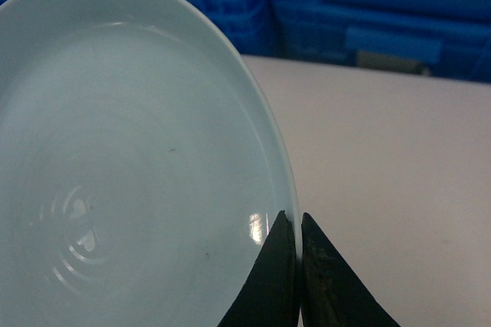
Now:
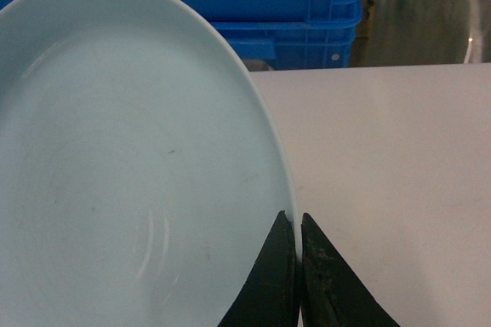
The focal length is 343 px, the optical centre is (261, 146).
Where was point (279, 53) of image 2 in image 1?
[444, 57]
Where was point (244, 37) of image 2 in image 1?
[406, 34]
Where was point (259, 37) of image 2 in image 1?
[423, 37]
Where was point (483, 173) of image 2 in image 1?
out of view
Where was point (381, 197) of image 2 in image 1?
out of view
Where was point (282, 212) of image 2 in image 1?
on the gripper
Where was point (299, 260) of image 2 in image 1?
on the gripper
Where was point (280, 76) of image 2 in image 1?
[440, 87]
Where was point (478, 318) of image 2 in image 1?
out of view
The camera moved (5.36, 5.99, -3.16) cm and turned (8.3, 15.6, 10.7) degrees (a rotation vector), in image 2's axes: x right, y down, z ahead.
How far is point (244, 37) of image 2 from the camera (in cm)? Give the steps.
Same point in image 1: (406, 34)
Lens distortion: small
Corrected for the turn = (406, 34) rotated by (-8.3, -15.6, -10.7) degrees = (286, 78)
Disparity in x = 286 - 244 = 42 px
Pixels from centre = 286 - 261 = 25 px
Depth = (focal length · move right - pixels from centre · move ahead) / disparity = (343 · 5.36 - 25 · (-3.16)) / 42 = (1838.48 - (-79)) / 42 = 1917.48 / 42 = 45.7 cm
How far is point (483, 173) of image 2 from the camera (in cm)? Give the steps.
Same point in image 1: out of view, so can't triangulate
Estimated depth ≈ 34.1 cm
